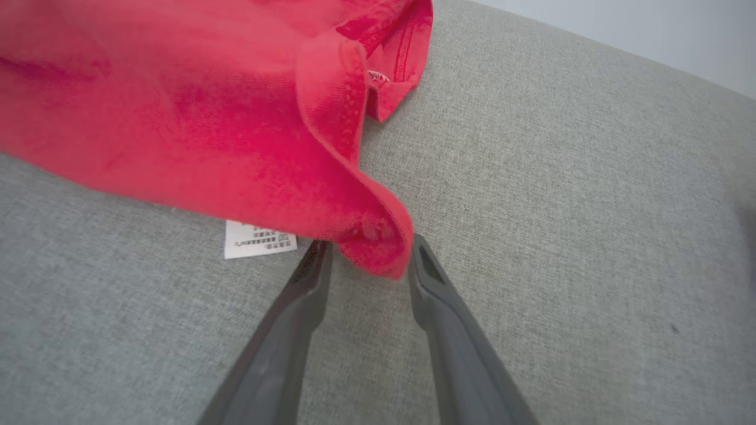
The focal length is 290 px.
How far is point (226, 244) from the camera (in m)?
0.105
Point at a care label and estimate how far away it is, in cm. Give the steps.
Position in the image: (260, 239)
Edge pixels: (224, 239), (296, 239)
Size in pixels = 296 − 224 = 72 px
Real size ≈ 2.6 cm
Distance from the camera = focal length × real size ÷ size in pixels = 290 × 2.6 ÷ 72 = 10.5 cm
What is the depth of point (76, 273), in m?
0.097
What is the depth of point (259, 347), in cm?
6.5
